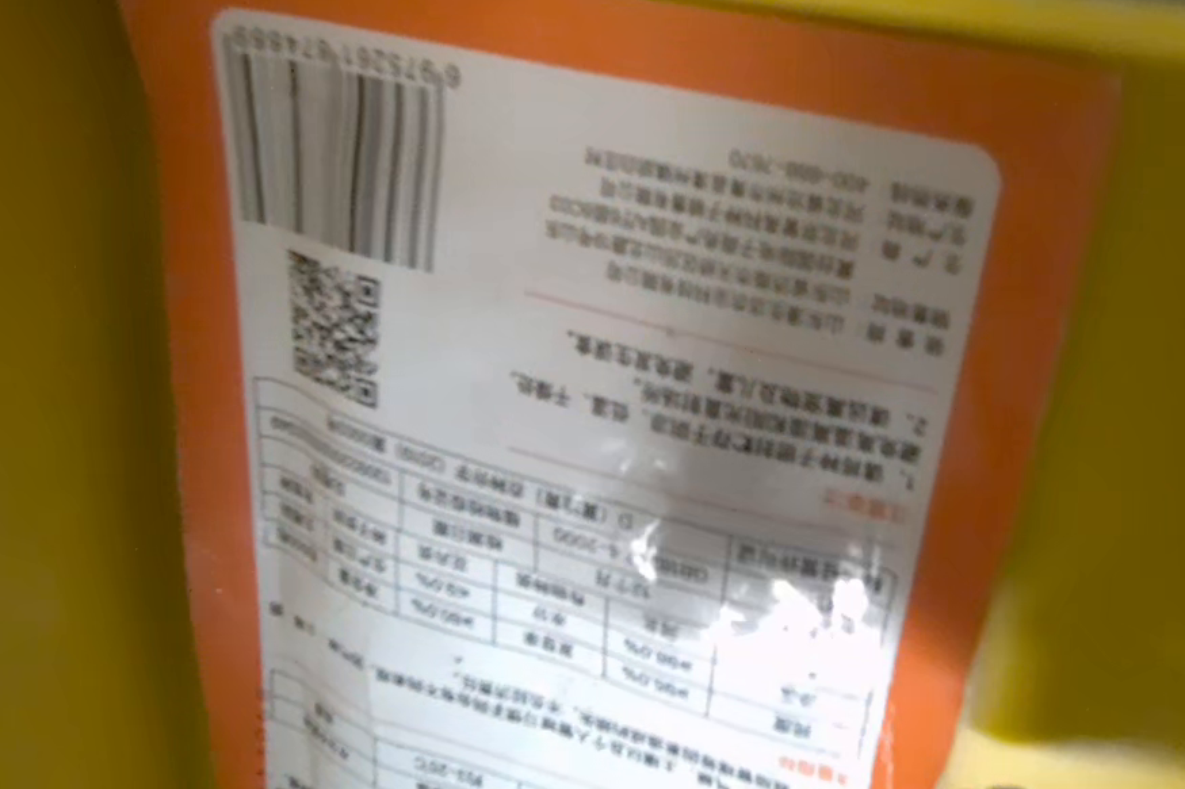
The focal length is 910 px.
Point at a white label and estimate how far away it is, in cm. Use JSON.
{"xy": [610, 306], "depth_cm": 9.1}
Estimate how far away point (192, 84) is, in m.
0.09
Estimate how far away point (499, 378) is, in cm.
9.6
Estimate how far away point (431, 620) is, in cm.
10.7
